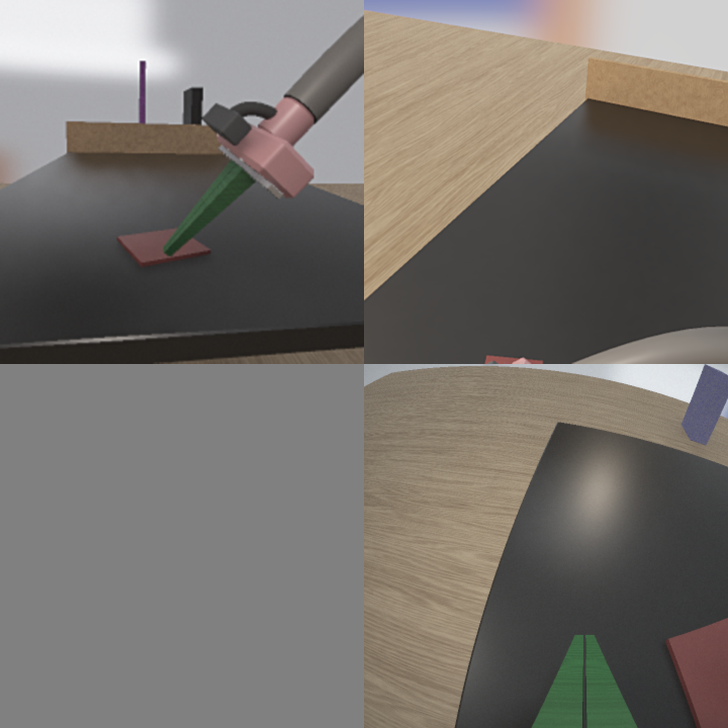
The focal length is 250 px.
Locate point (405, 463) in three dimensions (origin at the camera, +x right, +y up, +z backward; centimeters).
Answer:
(-105.6, 59.5, -162.9)

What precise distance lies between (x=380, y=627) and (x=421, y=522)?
0.601 metres

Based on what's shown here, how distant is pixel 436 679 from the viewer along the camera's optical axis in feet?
2.630

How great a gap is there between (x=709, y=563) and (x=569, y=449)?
238 millimetres

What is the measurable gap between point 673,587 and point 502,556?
15.4 centimetres

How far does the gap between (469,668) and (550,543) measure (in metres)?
0.128

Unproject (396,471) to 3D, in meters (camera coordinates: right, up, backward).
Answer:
(-1.097, 0.520, -1.566)

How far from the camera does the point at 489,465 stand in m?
1.627

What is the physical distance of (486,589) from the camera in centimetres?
106.1

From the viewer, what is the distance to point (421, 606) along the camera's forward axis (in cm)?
98.2

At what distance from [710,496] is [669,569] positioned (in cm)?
17.3

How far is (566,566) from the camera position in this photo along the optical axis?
0.215m

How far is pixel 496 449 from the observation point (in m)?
1.765

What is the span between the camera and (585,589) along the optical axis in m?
0.202

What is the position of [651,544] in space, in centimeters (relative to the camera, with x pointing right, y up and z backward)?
(10.5, 0.2, -23.7)

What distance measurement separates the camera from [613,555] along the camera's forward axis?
8.88 inches

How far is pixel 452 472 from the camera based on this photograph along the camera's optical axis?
1564 millimetres

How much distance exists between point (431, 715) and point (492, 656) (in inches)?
33.72
